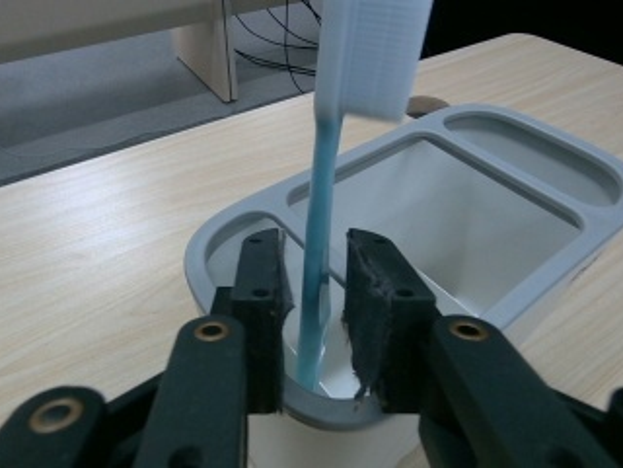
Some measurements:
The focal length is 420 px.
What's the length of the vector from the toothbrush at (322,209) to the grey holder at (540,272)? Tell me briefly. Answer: Measured in 3D, the distance from the toothbrush at (322,209) to the grey holder at (540,272) is 67mm.
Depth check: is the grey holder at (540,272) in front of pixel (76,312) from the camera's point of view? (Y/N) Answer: Y.
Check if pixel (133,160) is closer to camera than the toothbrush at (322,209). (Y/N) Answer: N.
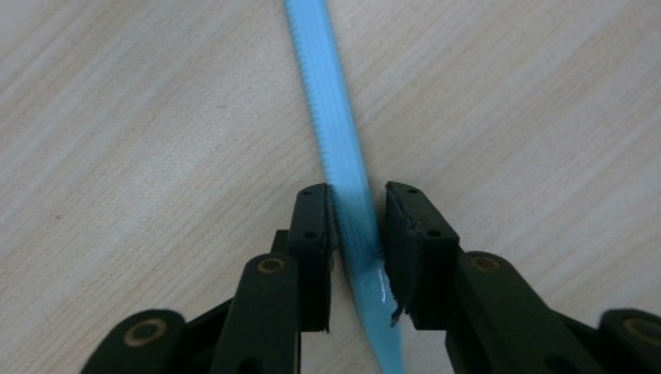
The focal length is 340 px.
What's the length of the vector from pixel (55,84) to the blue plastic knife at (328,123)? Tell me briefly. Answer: Measured in 3D, the distance from pixel (55,84) to the blue plastic knife at (328,123) is 88mm.
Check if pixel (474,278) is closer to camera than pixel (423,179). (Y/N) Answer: Y.
